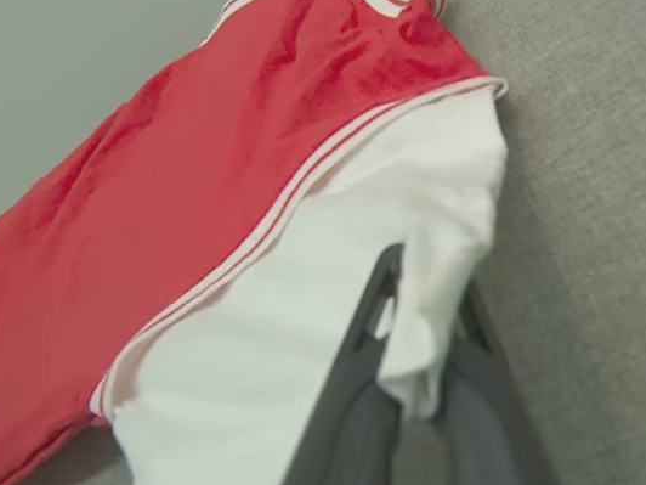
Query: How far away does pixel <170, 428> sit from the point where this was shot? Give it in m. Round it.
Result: 0.16m
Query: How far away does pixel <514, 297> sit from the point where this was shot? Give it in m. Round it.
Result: 0.14m
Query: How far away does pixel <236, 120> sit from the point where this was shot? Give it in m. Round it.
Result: 0.28m
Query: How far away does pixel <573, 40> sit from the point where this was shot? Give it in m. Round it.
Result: 0.16m
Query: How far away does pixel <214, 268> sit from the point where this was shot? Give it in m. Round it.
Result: 0.22m
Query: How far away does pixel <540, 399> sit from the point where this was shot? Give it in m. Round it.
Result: 0.12m
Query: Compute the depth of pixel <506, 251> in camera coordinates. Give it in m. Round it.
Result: 0.14m
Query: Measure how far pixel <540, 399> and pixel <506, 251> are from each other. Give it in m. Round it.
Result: 0.04m
